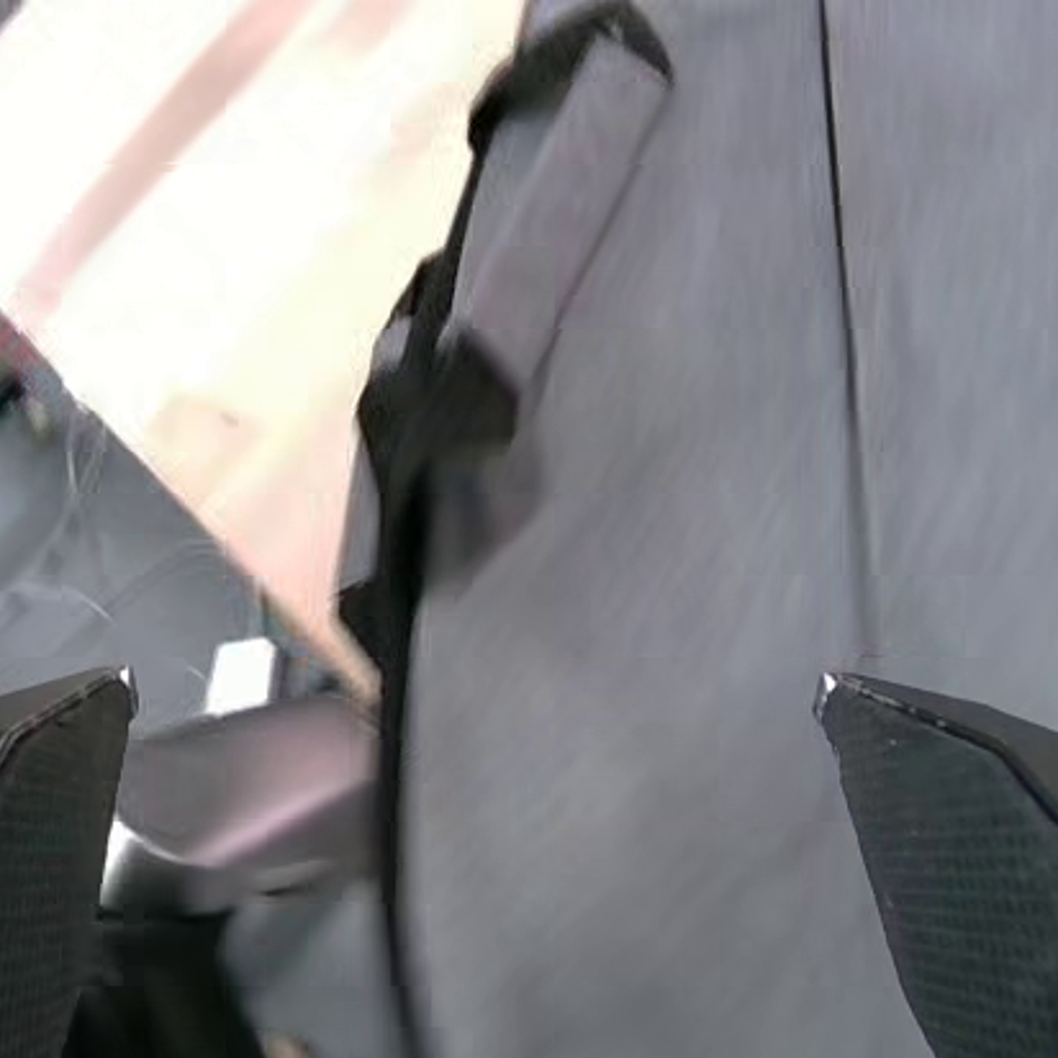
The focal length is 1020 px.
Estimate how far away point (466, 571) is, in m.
0.23
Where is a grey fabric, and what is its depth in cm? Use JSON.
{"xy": [679, 1041], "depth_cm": 16.4}
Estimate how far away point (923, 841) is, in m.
0.09
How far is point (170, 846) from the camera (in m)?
0.43
